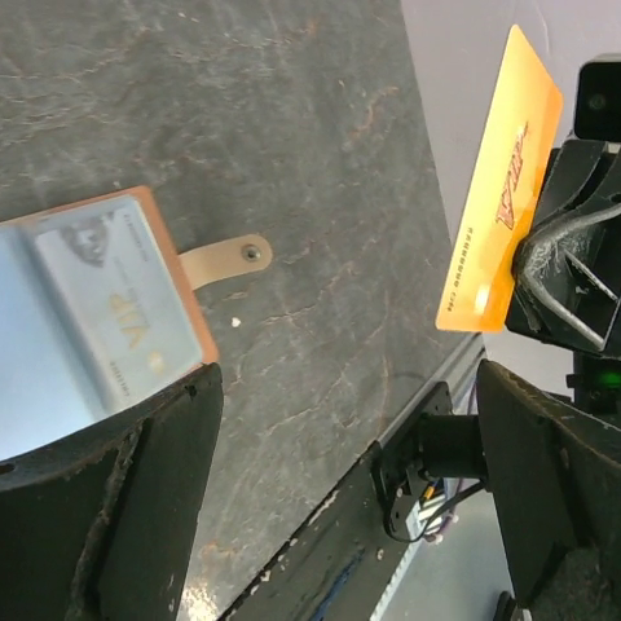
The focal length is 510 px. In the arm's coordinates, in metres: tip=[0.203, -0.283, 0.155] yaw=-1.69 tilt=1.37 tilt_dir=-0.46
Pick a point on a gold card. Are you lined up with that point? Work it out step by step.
Gold card: pixel (525, 106)
Going straight down, the gripper lands at: (78, 408)
Gap right in the image ≈ 0.007 m
Gap up in the image ≈ 0.077 m
Image right, in the arm's axes = (cos(yaw), sin(yaw)) = (cos(-1.69), sin(-1.69)) = (-0.119, -0.993)
Image up, in the arm's axes = (-sin(yaw), cos(yaw)) = (0.993, -0.119)
Move = gap right × image right + gap up × image up = 0.007 × (-0.119, -0.993) + 0.077 × (0.993, -0.119) = (0.076, -0.016) m
Target = tip + move = (0.203, -0.283) + (0.076, -0.016) = (0.279, -0.299) m
Length of the move = √(0.076² + (-0.016)²) = 0.078 m
Lined up (within 0.02 m)? 0.078 ≥ 0.02, so no
